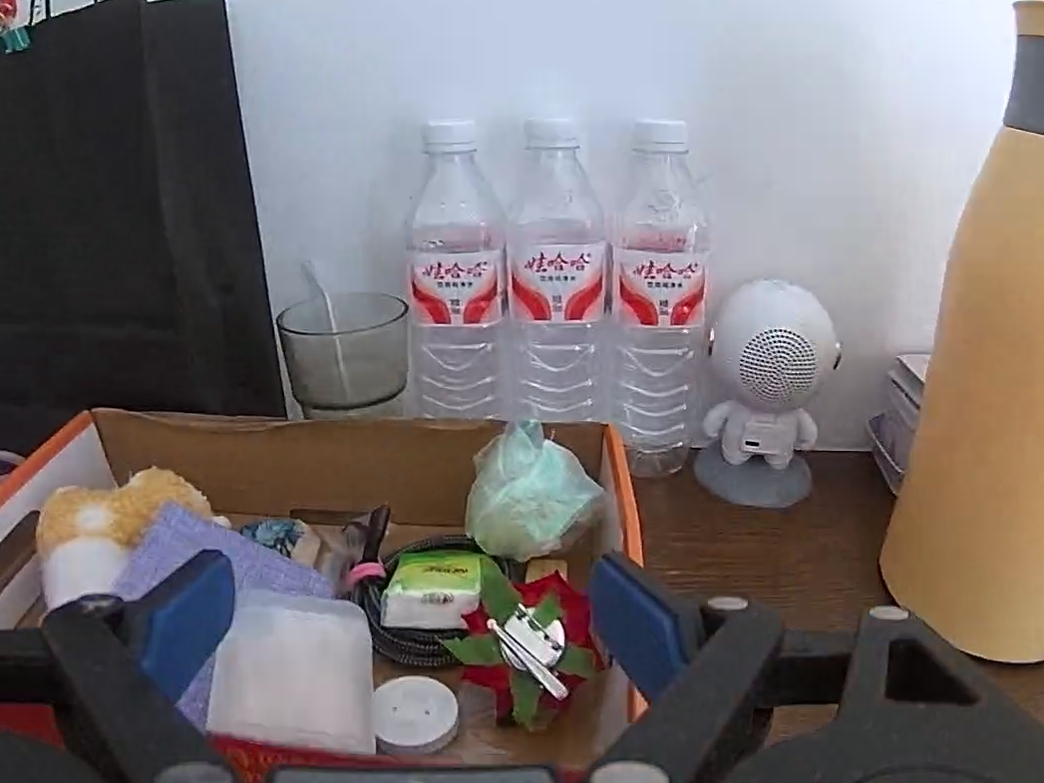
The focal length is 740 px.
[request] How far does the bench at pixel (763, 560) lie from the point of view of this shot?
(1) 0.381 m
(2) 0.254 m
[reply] (1)
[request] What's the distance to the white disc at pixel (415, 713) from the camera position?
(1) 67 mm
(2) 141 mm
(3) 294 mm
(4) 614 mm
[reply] (3)
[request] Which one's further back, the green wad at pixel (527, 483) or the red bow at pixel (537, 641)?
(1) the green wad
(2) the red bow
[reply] (1)
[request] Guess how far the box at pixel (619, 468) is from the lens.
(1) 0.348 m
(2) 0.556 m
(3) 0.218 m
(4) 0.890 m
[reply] (1)
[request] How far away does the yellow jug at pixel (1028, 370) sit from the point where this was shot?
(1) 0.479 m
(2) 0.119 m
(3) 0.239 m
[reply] (3)
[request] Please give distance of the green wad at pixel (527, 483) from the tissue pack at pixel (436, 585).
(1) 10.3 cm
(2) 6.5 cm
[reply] (2)
